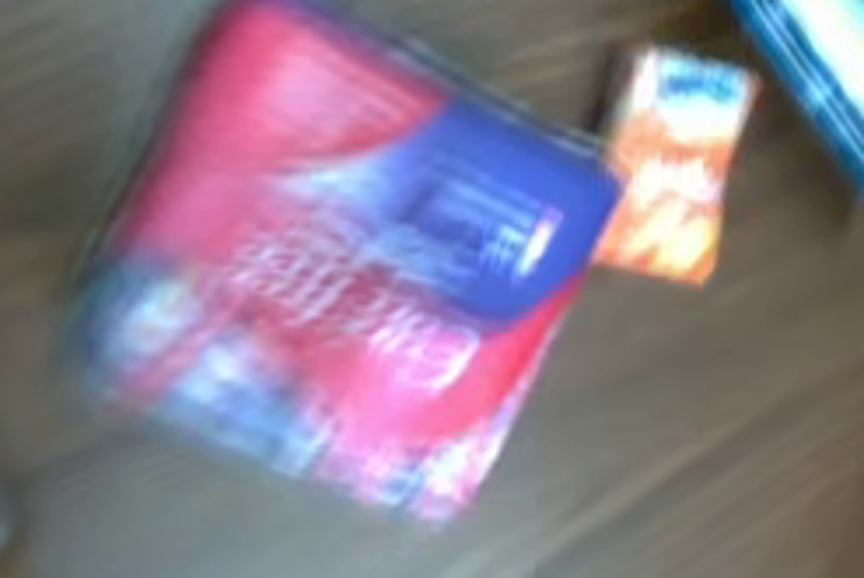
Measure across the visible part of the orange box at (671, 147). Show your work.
Real size ≈ 7.5 cm
Edge pixels: (643, 270), (693, 59)
Size in the image = √((693 − 643)² + (270 − 59)²) = 217 px
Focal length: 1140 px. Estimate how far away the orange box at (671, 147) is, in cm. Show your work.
Distance from the camera = focal length × real size ÷ size in the image = 1140 × 7.5 ÷ 217 = 39.4 cm
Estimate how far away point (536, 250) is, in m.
0.345
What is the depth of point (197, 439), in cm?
37.3
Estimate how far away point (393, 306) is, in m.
0.329
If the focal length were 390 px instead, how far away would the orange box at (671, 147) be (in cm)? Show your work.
Distance from the camera = focal length × real size ÷ size in the image = 390 × 7.5 ÷ 217 = 13.5 cm
